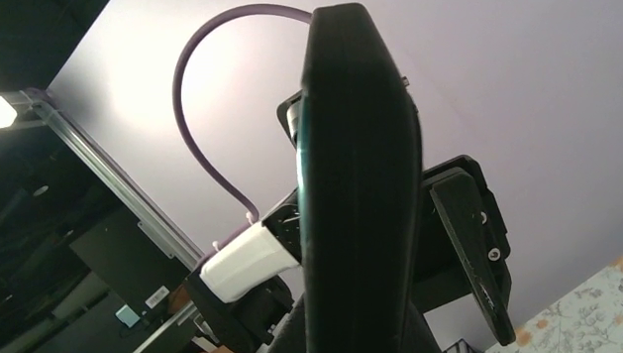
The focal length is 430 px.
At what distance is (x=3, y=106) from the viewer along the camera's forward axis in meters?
0.776

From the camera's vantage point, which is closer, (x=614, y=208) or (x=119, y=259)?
(x=614, y=208)

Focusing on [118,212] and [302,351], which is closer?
[302,351]

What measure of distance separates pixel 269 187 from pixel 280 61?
23.7cm

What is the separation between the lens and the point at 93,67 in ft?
2.783

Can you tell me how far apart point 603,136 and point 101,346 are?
3.960 metres

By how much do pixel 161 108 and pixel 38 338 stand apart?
12.035 ft

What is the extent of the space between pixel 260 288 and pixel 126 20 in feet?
1.879

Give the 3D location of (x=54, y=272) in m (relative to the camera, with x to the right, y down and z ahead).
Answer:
(-2.396, 0.894, 4.229)

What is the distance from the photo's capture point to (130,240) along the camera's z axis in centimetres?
100.4

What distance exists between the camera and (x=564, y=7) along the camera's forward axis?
0.640 metres

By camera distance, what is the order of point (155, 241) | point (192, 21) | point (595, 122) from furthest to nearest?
point (155, 241) > point (192, 21) > point (595, 122)

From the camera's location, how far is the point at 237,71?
785 millimetres

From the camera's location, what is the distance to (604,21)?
63.1cm

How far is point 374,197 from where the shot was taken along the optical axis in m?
0.053

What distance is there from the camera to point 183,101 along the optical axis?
0.824 meters

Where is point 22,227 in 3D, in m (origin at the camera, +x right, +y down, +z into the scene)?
(-2.611, 0.458, 4.097)

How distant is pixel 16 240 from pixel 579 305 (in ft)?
15.343

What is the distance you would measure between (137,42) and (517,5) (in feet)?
2.222

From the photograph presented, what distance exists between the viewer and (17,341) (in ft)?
12.202

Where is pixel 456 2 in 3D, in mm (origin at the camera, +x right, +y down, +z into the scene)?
(240, -288, 675)

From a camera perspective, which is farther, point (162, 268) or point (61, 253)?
point (61, 253)

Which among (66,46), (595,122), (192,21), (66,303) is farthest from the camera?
(66,303)
